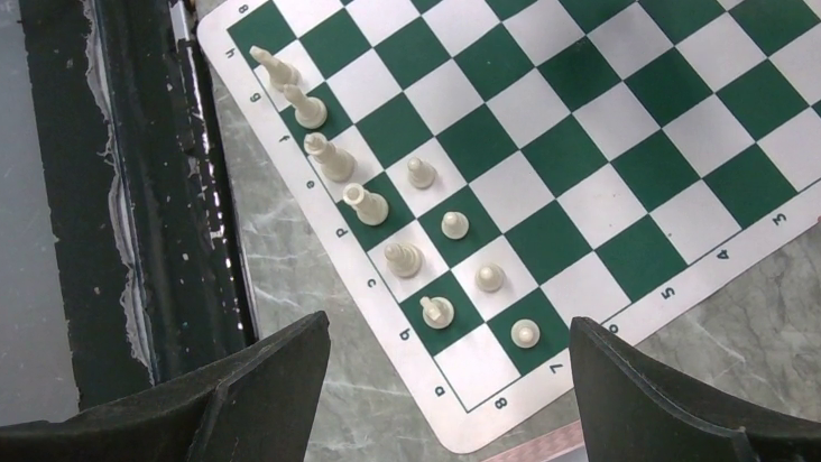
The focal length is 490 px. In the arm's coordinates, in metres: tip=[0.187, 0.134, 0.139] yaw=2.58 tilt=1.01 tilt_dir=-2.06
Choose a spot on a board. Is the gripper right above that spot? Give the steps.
Board: pixel (639, 142)
Spot straight below the gripper: (484, 331)
Error right in the image ≈ 0.091 m
Error up in the image ≈ 0.108 m
Image right, in the arm's axes = (cos(yaw), sin(yaw)) = (cos(2.58), sin(2.58)) = (-0.846, 0.533)
Image up, in the arm's axes = (-sin(yaw), cos(yaw)) = (-0.533, -0.846)
Move = error right × image right + error up × image up = 0.091 × (-0.846, 0.533) + 0.108 × (-0.533, -0.846) = (-0.135, -0.043) m
New position = tip + move = (0.187, 0.134) + (-0.135, -0.043) = (0.052, 0.091) m
Length of the move = √((-0.135)² + (-0.043)²) = 0.142 m
Lined up (within 0.02 m)? 0.142 ≥ 0.02, so no
